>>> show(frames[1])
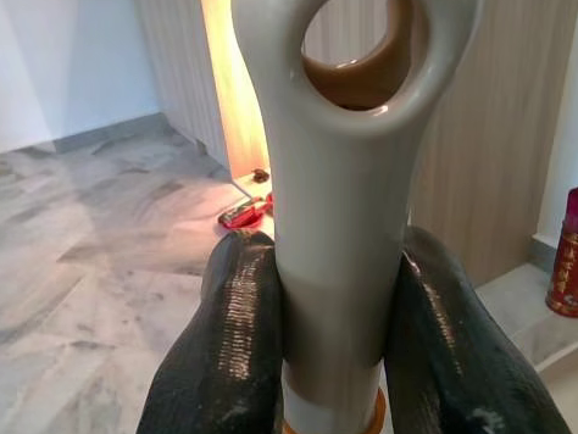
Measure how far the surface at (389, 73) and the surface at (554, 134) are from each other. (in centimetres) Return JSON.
{"answer_cm": 122.3}
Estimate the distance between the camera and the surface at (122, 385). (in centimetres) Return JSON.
{"answer_cm": 107.7}
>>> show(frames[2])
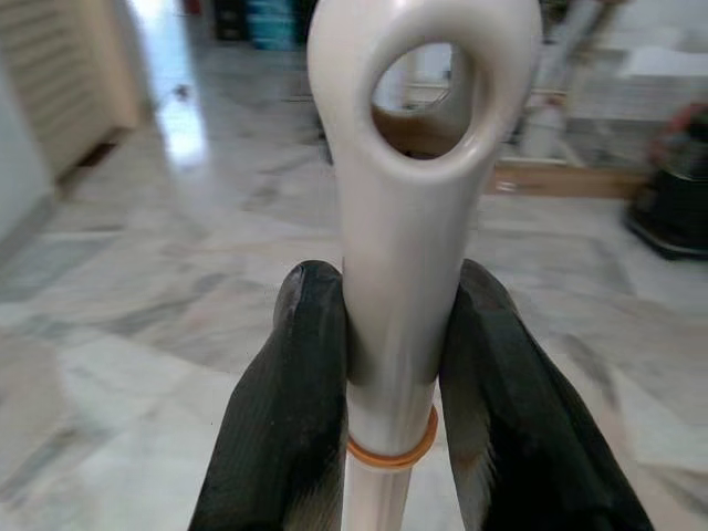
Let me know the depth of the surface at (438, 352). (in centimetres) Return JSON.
{"answer_cm": 8.8}
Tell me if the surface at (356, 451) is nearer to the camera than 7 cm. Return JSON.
{"answer": false}
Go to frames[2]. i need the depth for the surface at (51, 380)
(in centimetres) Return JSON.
{"answer_cm": 91.9}
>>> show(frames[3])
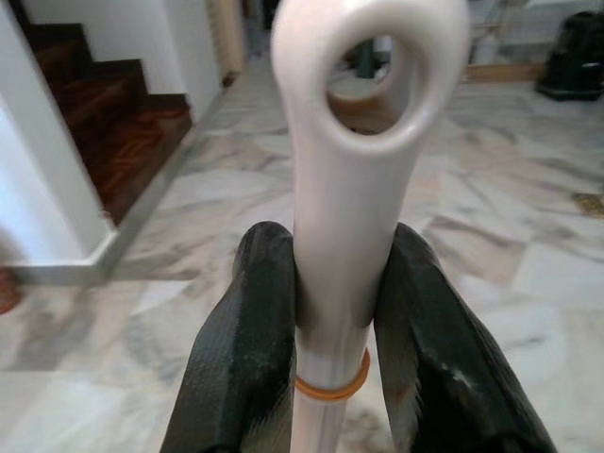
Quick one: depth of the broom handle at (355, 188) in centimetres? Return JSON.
{"answer_cm": 6.4}
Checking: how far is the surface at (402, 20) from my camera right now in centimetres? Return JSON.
{"answer_cm": 7.0}
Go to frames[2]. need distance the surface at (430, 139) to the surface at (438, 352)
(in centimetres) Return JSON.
{"answer_cm": 4.3}
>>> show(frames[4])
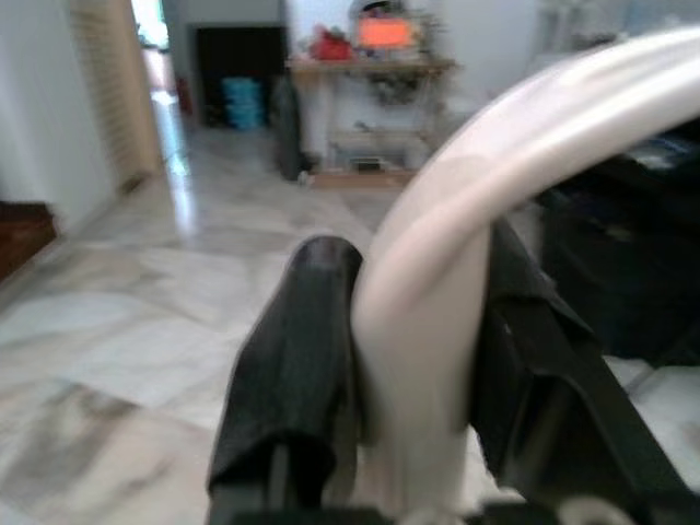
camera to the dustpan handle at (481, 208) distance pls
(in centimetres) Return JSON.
{"answer_cm": 7.0}
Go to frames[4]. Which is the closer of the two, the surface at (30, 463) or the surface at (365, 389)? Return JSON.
{"answer": "surface at (365, 389)"}
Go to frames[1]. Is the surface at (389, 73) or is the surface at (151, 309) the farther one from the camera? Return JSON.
{"answer": "surface at (151, 309)"}
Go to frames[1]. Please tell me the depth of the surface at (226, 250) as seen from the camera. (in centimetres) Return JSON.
{"answer_cm": 8.7}
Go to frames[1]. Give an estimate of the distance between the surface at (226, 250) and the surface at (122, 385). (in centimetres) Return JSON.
{"answer_cm": 111.1}
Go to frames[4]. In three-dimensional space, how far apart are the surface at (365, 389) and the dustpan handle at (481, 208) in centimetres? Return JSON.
{"answer_cm": 3.4}
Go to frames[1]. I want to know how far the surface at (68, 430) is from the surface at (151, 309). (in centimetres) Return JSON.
{"answer_cm": 36.7}
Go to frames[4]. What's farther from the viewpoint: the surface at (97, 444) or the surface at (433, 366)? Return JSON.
{"answer": "surface at (97, 444)"}
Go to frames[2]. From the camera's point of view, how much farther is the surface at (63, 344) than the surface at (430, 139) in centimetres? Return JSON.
{"answer_cm": 92.4}
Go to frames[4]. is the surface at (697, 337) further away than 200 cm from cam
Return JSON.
{"answer": false}
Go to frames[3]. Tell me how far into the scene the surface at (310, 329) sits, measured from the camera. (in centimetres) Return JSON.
{"answer_cm": 9.0}
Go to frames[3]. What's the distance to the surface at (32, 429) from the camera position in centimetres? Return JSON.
{"answer_cm": 82.4}
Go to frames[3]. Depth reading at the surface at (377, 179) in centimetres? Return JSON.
{"answer_cm": 6.3}
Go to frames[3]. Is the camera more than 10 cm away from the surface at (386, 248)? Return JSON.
{"answer": false}
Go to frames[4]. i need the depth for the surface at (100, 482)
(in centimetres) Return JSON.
{"answer_cm": 88.8}
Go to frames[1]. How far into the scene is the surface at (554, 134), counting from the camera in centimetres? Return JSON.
{"answer_cm": 113.0}
